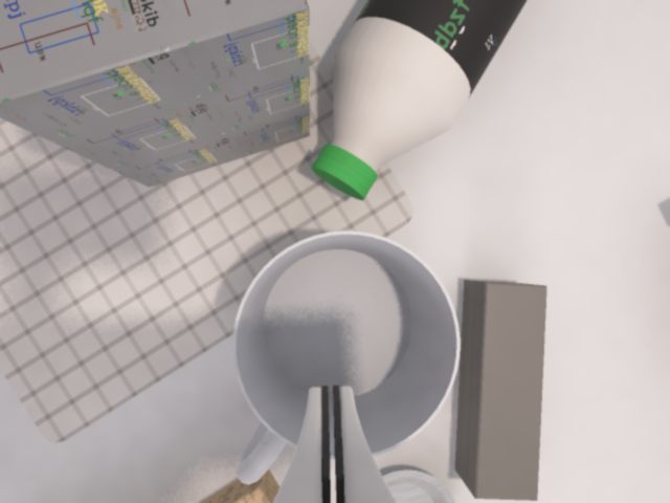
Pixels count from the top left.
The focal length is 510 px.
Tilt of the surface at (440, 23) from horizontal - 5°
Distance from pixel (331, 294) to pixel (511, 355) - 0.096 m
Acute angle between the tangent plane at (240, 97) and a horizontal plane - 90°
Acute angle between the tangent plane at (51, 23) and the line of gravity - 90°
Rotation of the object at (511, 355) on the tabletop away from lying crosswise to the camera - 87°
